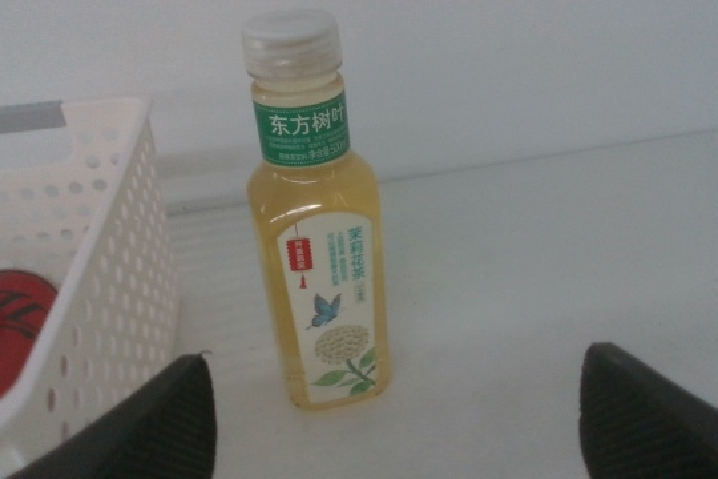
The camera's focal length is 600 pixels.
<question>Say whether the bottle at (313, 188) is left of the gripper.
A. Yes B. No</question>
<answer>A</answer>
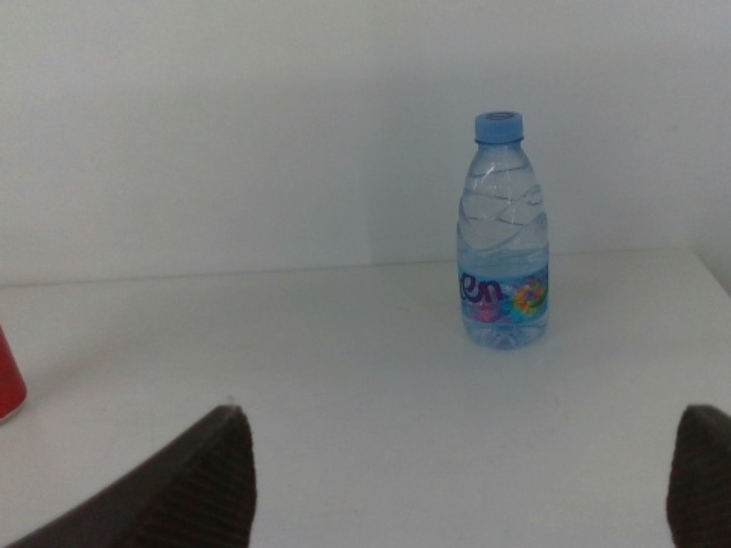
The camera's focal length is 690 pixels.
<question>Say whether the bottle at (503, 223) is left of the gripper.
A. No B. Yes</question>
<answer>A</answer>
